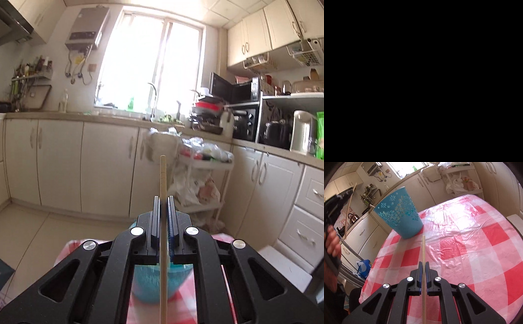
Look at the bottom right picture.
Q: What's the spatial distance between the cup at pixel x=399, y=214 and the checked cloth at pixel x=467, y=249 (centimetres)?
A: The distance is about 19 centimetres.
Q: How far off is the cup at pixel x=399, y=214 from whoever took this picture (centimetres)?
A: The camera is 20 centimetres from the cup at pixel x=399, y=214.
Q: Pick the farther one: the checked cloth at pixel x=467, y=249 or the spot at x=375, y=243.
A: That would be the spot at x=375, y=243.
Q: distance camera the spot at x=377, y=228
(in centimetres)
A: About 126 centimetres from the camera.
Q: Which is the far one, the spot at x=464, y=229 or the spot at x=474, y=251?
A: the spot at x=464, y=229
